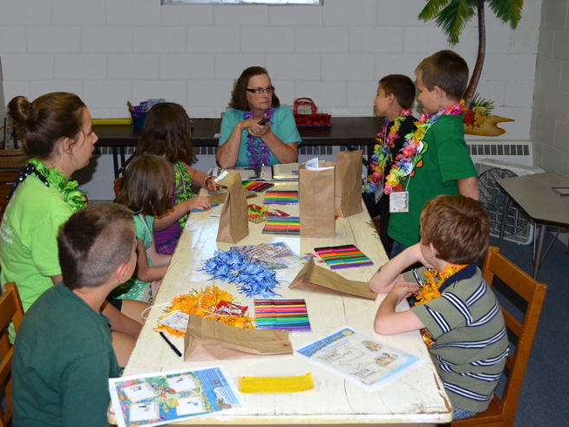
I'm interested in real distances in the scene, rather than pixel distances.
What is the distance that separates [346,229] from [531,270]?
2.19m

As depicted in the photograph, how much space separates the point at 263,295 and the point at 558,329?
224 centimetres

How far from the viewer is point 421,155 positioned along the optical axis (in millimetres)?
2762

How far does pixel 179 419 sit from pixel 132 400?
0.46ft

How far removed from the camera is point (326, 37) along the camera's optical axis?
5375 millimetres

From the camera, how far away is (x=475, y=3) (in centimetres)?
496

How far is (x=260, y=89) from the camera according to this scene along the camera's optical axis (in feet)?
12.3

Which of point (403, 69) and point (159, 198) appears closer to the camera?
point (159, 198)

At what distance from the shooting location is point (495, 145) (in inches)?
215

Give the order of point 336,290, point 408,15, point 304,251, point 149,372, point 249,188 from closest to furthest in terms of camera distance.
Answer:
point 149,372 < point 336,290 < point 304,251 < point 249,188 < point 408,15

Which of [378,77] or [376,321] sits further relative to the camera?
[378,77]

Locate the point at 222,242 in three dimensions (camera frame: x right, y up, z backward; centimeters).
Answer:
(-26, -12, -256)

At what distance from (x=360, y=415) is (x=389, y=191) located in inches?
67.2

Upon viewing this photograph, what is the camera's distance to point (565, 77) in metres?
4.76

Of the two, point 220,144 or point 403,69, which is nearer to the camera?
point 220,144

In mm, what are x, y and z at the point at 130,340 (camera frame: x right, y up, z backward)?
(-570, -469, -2235)

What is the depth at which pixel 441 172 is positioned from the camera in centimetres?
256

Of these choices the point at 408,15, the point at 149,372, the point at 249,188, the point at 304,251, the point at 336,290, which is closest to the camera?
the point at 149,372

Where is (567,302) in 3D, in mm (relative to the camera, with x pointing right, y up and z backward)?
(1778, -561, -3825)

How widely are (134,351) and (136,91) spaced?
4.14 metres

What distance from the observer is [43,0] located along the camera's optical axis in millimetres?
5206

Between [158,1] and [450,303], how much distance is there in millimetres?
4339

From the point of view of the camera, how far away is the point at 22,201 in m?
2.11
